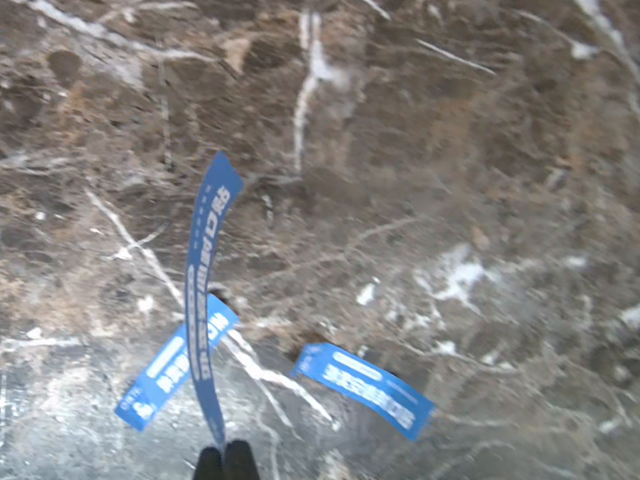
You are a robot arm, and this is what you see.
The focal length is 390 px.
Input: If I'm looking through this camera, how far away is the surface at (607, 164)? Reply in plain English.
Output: Relative to the camera, the surface at (607, 164) sits at a depth of 22.8 cm.
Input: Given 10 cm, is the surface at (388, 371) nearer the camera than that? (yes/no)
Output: No.
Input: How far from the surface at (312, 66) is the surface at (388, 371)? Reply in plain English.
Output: The segment joining the surface at (388, 371) and the surface at (312, 66) has a length of 14.8 cm.
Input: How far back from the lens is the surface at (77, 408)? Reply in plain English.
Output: The distance from the camera to the surface at (77, 408) is 18.4 cm.
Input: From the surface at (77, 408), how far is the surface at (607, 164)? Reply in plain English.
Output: The 3D distance between the surface at (77, 408) and the surface at (607, 164) comes to 28.9 cm.
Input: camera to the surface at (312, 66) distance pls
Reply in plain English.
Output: The distance between the lens and the surface at (312, 66) is 19.3 cm.
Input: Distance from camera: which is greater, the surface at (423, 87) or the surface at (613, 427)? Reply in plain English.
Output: As for the surface at (423, 87) and the surface at (613, 427), the farther away is the surface at (613, 427).
